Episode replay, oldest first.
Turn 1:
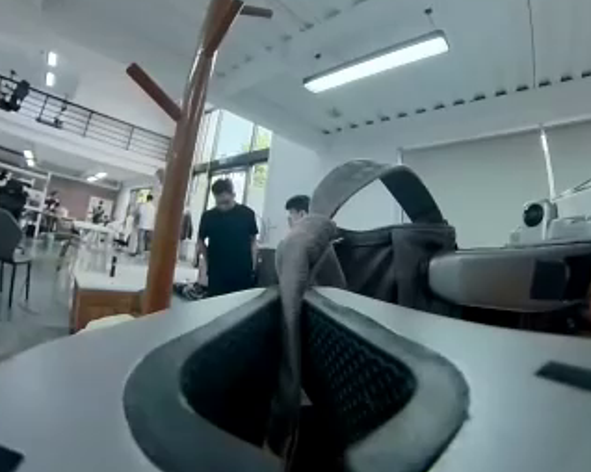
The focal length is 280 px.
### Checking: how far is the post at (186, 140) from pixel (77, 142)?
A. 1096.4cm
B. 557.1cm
B

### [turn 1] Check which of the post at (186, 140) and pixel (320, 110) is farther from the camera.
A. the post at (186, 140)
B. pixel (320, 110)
B

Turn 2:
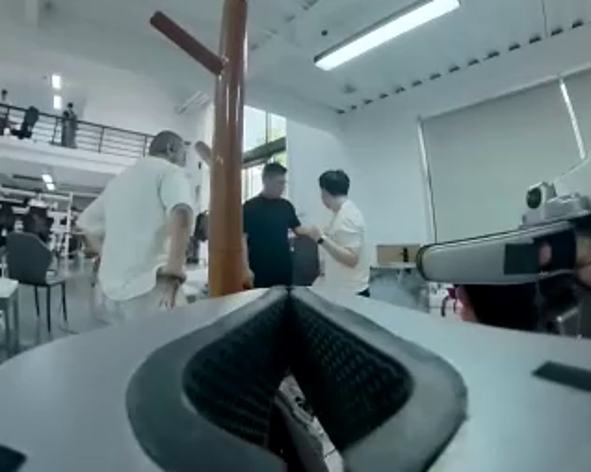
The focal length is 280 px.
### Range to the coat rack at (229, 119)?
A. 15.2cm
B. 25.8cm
B

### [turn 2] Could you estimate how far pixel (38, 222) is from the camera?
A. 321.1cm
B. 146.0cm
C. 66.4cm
A

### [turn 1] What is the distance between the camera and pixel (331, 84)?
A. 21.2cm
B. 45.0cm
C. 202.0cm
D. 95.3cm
C

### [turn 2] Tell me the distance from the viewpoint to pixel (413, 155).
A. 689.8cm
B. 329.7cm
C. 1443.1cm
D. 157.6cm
B

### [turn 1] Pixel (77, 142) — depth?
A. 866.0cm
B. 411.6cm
B

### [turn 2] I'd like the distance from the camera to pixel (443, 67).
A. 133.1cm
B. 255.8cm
B

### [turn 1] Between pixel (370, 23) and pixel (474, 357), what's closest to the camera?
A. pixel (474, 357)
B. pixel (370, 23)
A

